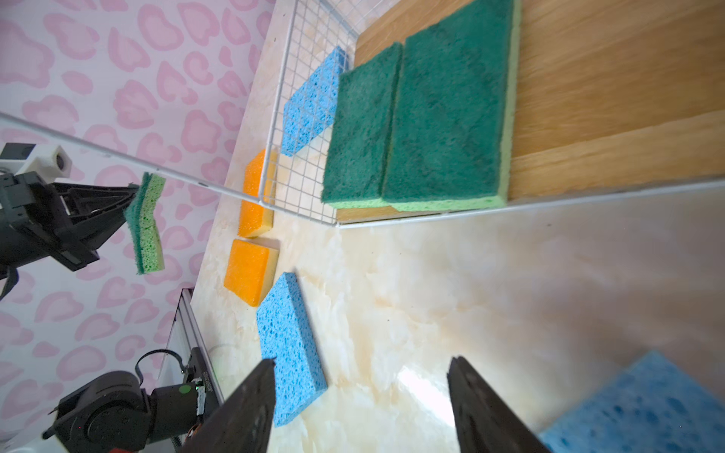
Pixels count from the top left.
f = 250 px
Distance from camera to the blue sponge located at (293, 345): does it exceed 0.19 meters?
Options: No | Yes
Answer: Yes
